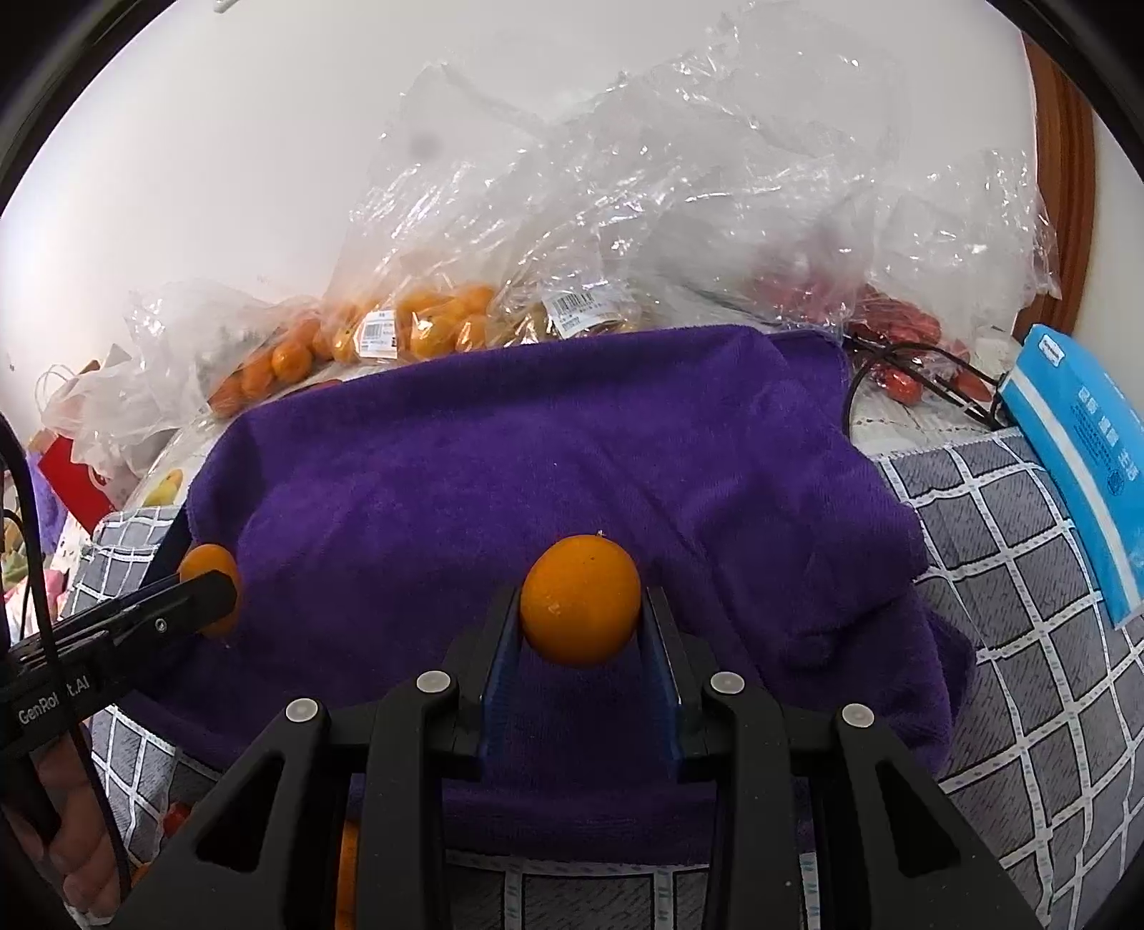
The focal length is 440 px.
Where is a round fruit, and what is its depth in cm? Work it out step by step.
Pixel: (581, 589)
Opposite edges: (520, 600), (640, 600)
Size in the image = 640 - 520 = 120 px
Physical size ≈ 3.0 cm
Distance = focal length · physical size / size in the image = 440 · 3.0 / 120 = 11.0 cm
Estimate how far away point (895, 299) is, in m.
0.224
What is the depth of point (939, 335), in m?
0.201
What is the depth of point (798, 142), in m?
0.130
